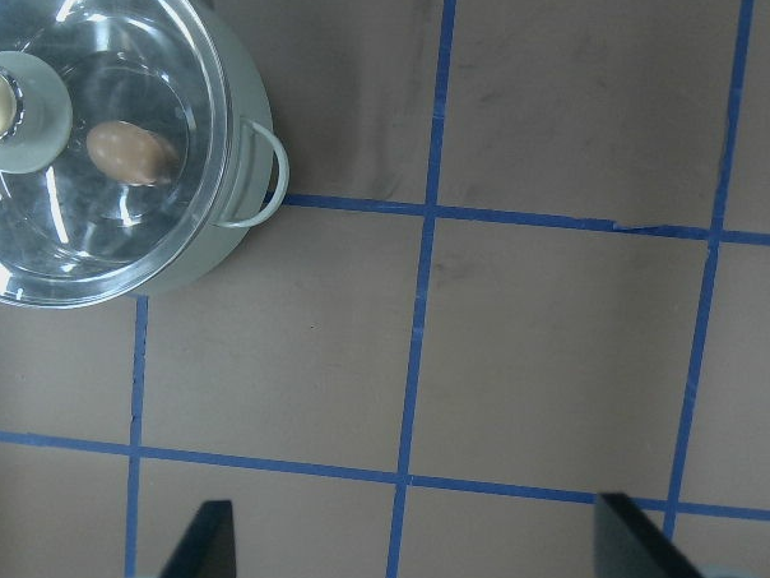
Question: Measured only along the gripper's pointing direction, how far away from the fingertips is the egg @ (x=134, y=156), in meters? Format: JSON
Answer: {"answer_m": 0.27}

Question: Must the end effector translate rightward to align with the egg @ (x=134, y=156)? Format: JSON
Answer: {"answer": false}

